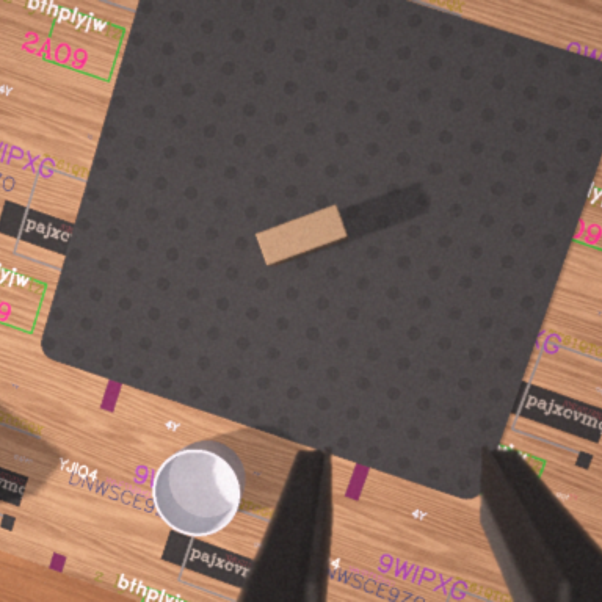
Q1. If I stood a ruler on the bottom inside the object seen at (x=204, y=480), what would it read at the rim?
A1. 2.1 centimetres

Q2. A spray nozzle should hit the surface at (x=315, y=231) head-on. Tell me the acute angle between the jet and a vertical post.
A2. 0°

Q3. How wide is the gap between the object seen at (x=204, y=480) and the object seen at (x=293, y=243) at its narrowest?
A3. 13.6 centimetres

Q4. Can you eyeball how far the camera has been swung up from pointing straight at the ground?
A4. 8°

